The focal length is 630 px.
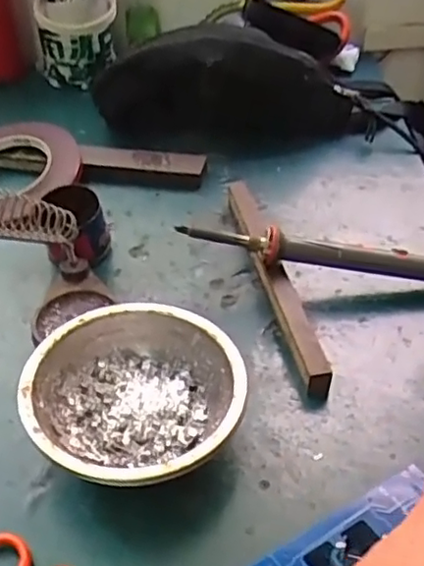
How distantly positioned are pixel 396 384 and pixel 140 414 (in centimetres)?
16.8

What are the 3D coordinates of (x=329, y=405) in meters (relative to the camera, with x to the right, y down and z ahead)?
(0.075, 0.079, 0.409)

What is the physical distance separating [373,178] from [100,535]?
398 mm

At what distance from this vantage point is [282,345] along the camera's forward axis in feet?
1.46

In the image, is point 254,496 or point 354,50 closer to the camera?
point 254,496

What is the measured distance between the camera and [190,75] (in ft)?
2.00

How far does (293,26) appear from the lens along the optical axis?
706mm

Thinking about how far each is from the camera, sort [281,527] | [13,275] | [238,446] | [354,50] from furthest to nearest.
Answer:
[354,50] → [13,275] → [238,446] → [281,527]

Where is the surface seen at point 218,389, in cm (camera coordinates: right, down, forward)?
(0.4, 6.6, 38.7)

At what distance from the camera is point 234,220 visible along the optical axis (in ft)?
1.79

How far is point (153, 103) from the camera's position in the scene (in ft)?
2.08

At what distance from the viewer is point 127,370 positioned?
407mm

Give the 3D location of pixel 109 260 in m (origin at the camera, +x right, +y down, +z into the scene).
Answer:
(-0.085, -0.018, 0.522)

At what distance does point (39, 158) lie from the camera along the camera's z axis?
1.996 feet

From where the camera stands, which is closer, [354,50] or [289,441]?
[289,441]

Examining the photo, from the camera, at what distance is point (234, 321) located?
1.527ft

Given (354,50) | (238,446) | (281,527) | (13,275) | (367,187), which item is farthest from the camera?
(354,50)

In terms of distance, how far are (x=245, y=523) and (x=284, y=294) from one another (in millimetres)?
171

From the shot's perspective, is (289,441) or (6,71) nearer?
(289,441)

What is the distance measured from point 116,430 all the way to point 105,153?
32.1 cm

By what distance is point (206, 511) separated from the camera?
352 mm

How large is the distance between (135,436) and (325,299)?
197mm

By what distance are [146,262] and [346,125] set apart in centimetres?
26.4
